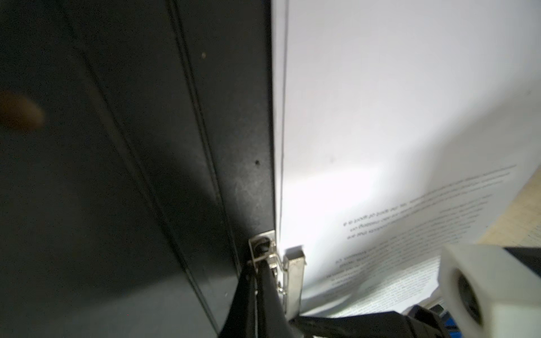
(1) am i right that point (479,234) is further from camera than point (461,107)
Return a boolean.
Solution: true
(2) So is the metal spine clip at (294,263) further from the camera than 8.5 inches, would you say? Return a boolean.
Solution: false
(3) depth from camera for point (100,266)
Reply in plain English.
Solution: About 2.7 inches from the camera.
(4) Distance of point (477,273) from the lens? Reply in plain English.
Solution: Maybe 3.2 inches.
